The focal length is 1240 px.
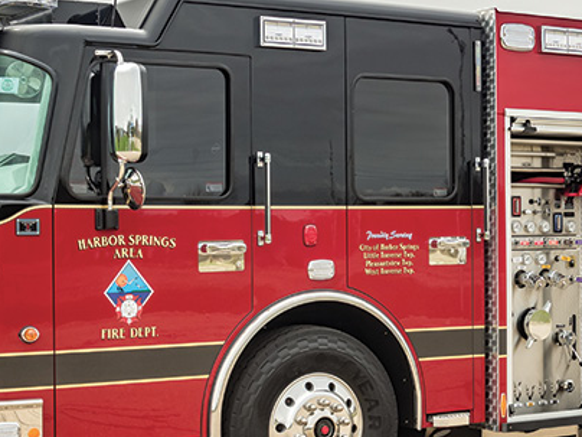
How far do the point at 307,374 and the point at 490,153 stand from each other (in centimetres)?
177

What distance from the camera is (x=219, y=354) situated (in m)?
6.61

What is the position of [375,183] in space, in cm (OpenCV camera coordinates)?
(48, -20, 707)

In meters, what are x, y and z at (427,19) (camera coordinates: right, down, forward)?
(0.81, -1.18, 7.31)

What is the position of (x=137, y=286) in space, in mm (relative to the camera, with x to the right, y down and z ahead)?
(-783, 348, 6418)

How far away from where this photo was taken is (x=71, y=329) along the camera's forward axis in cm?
626

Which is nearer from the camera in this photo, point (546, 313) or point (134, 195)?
point (134, 195)

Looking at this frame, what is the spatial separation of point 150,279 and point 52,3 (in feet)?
5.06

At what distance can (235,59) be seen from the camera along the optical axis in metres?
6.72

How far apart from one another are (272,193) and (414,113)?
1.07 meters

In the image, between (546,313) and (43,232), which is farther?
(546,313)

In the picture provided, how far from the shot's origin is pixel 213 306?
6.58 m

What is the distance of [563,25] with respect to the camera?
7724 mm

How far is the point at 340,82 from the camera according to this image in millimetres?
7007

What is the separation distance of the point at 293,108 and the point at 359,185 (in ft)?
1.92

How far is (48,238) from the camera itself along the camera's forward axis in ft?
20.2

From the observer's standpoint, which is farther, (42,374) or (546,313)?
(546,313)

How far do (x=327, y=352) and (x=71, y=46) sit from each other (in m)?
2.12

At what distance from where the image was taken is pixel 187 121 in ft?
21.6

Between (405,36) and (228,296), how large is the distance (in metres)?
1.89

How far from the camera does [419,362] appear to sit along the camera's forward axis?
23.4ft
